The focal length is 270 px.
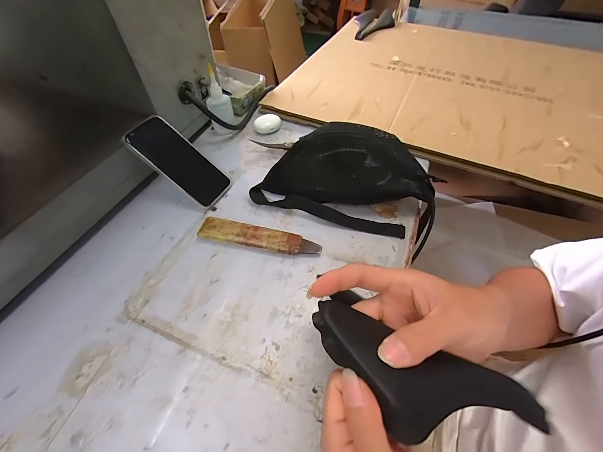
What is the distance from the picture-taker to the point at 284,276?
0.384 m

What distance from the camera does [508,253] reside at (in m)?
0.900

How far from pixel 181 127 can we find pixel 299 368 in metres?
0.470

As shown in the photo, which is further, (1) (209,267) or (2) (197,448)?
(1) (209,267)

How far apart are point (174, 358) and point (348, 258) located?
0.852 ft

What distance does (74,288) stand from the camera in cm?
36.2

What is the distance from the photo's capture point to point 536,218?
773 millimetres

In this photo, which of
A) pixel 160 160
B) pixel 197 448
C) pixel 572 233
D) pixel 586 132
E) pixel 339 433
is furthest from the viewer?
pixel 572 233

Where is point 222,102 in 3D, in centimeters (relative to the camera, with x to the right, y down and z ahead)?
(-15.7, -24.4, 53.0)

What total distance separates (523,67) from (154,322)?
3.426 ft

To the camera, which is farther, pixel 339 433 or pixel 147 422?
pixel 147 422

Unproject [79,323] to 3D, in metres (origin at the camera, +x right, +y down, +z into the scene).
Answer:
(-0.281, 0.124, 0.339)

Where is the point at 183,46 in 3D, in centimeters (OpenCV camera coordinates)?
(-20.5, -31.0, 46.2)

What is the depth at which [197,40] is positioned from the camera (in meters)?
0.483

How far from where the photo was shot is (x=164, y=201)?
0.466m

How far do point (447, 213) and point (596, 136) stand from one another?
1.162 ft

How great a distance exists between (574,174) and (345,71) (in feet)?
1.829

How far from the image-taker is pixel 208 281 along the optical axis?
378 mm

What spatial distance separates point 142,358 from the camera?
320 mm

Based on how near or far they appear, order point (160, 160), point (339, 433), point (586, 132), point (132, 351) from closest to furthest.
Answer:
point (339, 433) < point (132, 351) < point (160, 160) < point (586, 132)

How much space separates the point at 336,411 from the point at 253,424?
0.447 ft

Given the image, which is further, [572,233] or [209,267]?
[572,233]

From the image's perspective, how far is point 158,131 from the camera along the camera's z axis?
441mm
